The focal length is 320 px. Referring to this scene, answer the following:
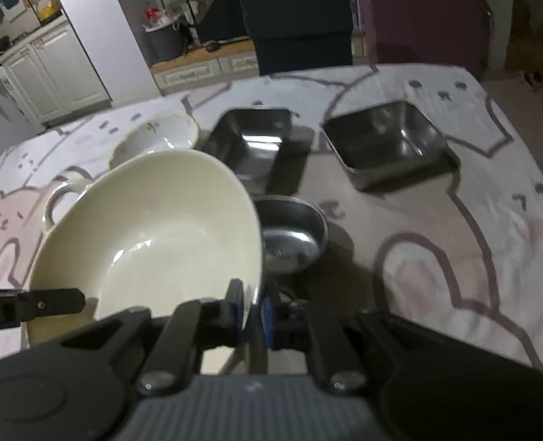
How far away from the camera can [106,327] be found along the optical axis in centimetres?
7.5

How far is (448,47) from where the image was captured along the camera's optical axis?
1.54 metres

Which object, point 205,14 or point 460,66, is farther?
point 205,14

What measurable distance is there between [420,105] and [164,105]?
47.4cm

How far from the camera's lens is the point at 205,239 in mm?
189

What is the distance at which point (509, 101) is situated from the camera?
152.7cm

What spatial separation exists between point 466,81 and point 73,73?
2.66 m

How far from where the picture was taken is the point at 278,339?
91 mm

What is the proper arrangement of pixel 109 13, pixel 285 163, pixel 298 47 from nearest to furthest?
1. pixel 285 163
2. pixel 298 47
3. pixel 109 13

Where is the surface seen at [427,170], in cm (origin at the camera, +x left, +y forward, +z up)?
(-19.7, 36.7, 6.1)

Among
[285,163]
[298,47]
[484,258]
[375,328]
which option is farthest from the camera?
[298,47]

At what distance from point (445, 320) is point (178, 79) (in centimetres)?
232.0

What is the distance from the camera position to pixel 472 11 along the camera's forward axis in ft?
4.41

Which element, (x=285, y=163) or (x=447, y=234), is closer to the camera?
(x=447, y=234)

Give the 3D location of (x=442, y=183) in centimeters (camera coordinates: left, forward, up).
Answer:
(-20.9, 35.1, 4.4)

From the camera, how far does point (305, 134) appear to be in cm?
44.9

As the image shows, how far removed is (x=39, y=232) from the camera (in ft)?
1.46

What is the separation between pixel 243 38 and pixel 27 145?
169.0 centimetres

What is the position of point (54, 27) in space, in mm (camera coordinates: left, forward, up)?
(1601, 1665, 1445)

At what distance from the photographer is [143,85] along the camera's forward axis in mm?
2144

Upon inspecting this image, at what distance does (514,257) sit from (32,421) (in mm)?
385

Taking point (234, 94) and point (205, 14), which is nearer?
point (234, 94)

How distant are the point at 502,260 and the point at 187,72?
7.404 feet
